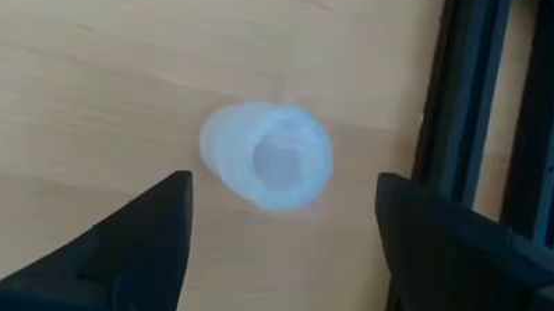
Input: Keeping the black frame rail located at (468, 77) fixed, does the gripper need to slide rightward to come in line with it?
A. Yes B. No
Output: A
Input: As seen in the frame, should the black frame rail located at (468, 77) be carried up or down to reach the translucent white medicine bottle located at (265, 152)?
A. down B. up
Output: A
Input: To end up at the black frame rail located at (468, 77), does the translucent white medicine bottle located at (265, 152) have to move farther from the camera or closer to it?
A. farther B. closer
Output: A
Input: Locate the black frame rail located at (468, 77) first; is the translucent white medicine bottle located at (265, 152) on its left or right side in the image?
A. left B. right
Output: A
